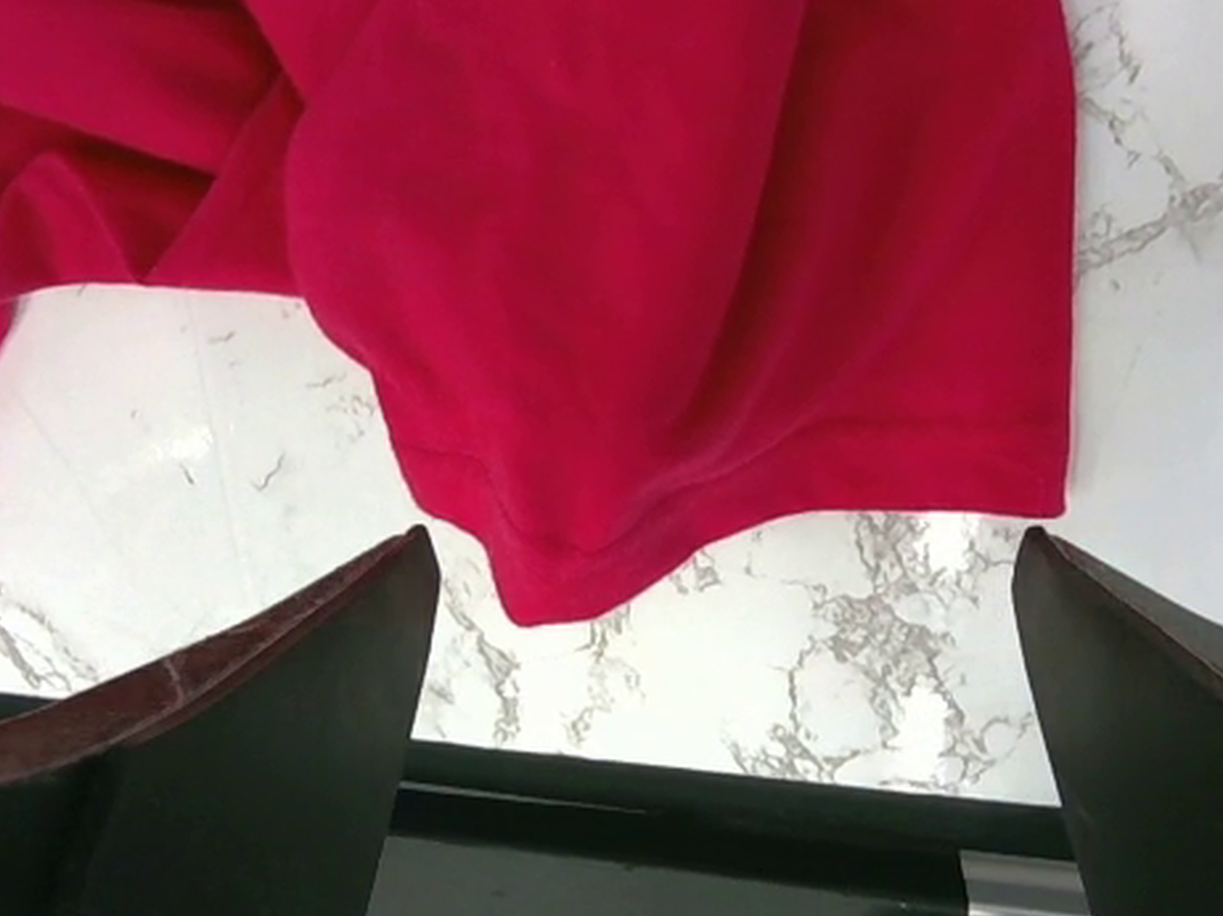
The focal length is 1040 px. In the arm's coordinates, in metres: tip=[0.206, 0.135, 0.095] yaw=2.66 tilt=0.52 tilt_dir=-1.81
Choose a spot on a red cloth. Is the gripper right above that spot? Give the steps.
Red cloth: pixel (636, 107)
Spot straight below the gripper: (758, 434)
Error right in the picture ≈ -0.020 m
Error up in the picture ≈ 0.060 m
Picture right, in the arm's axes = (cos(yaw), sin(yaw)) = (cos(2.66), sin(2.66)) = (-0.886, 0.463)
Picture up, in the arm's axes = (-sin(yaw), cos(yaw)) = (-0.463, -0.886)
Move = error right × picture right + error up × picture up = -0.020 × (-0.886, 0.463) + 0.060 × (-0.463, -0.886) = (-0.010, -0.062) m
Target = tip + move = (0.206, 0.135) + (-0.010, -0.062) = (0.196, 0.073) m
Length of the move = √((-0.010)² + (-0.062)²) = 0.063 m
Lined up (within 0.02 m)? 0.063 ≥ 0.02, so no
